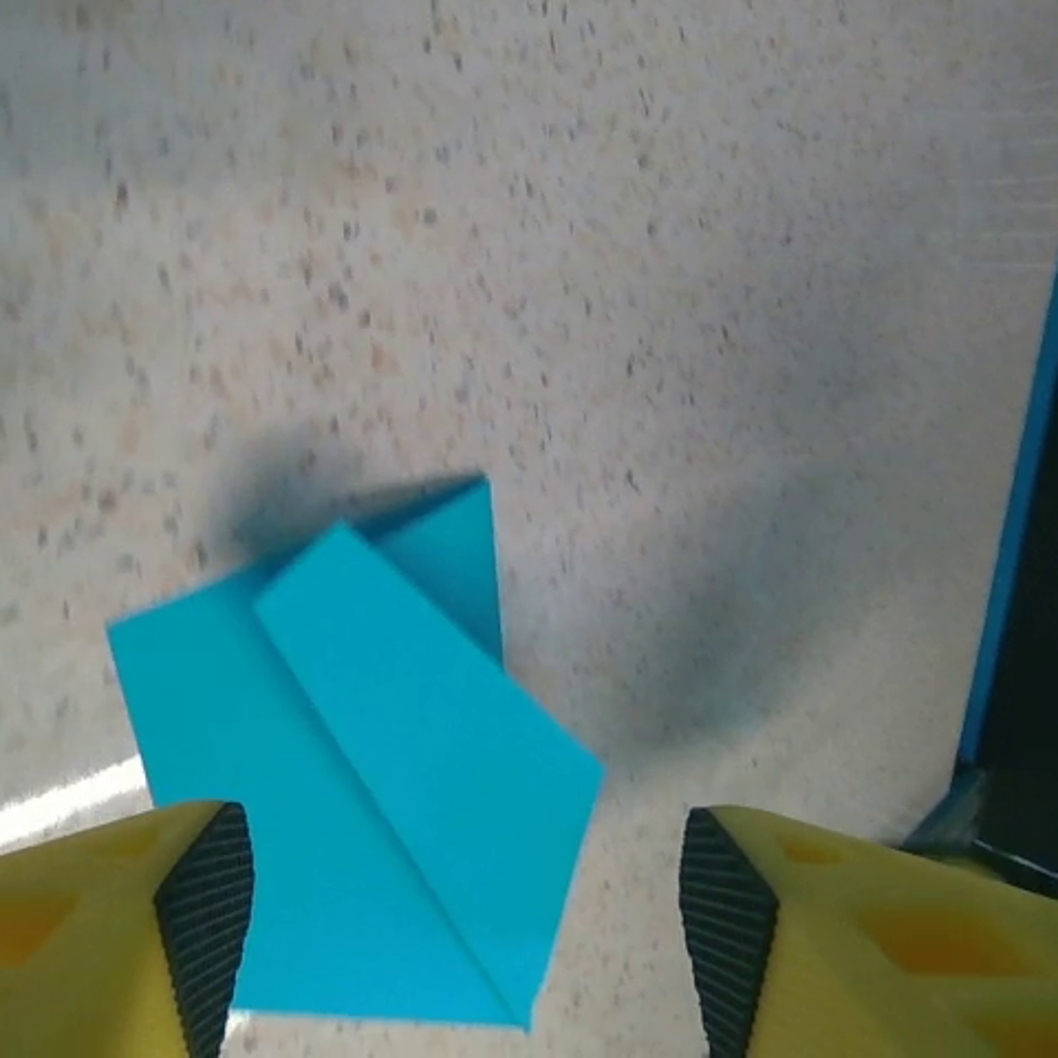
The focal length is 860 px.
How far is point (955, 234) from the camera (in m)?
0.37
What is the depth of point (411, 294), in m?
0.18
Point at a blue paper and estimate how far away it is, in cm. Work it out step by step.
Location: (486, 792)
Edge pixels: (382, 808), (539, 709)
Size in pixels = sqrt((539 - 382)^2 + (808 - 709)^2) = 186 px
True size: about 4.0 cm
Depth = focal length * true size / size in pixels = 860 * 4.0 / 186 = 18.5 cm
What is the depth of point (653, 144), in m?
0.22
